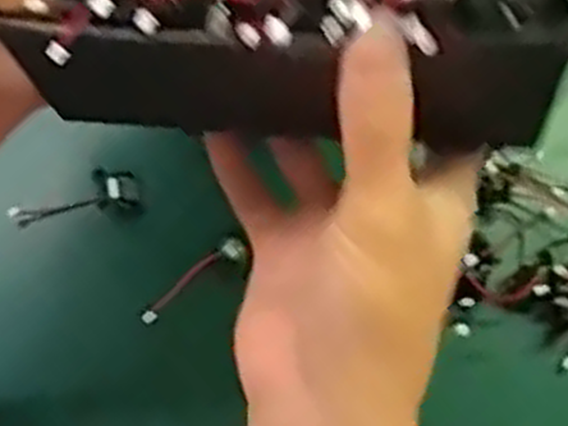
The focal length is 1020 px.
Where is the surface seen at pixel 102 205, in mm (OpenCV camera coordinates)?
(-91, -4, 508)

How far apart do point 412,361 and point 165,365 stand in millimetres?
204

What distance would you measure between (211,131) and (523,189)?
201 mm

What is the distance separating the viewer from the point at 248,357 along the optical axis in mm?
335

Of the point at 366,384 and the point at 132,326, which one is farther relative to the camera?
the point at 132,326

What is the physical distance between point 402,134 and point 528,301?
0.236 m

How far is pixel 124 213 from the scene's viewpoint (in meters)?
0.509

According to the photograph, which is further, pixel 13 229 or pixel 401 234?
pixel 13 229

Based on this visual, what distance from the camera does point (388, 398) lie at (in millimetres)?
327

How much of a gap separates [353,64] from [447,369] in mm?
251

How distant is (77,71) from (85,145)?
0.128m

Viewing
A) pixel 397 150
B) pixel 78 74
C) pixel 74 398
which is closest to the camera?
pixel 397 150

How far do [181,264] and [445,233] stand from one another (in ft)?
0.665

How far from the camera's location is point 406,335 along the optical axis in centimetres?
32.1

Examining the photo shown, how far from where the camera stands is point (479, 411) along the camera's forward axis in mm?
505

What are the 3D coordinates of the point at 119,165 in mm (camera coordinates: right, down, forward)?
(-83, -24, 510)

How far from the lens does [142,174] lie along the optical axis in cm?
51.0

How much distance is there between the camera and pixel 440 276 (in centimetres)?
32.9

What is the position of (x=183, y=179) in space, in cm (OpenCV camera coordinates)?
(-5.0, -1.7, 50.8)

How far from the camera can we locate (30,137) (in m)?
0.504

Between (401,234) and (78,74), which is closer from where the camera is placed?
(401,234)

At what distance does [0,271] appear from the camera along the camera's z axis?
506 millimetres

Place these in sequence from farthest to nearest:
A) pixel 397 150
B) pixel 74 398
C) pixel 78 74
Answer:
pixel 74 398 → pixel 78 74 → pixel 397 150
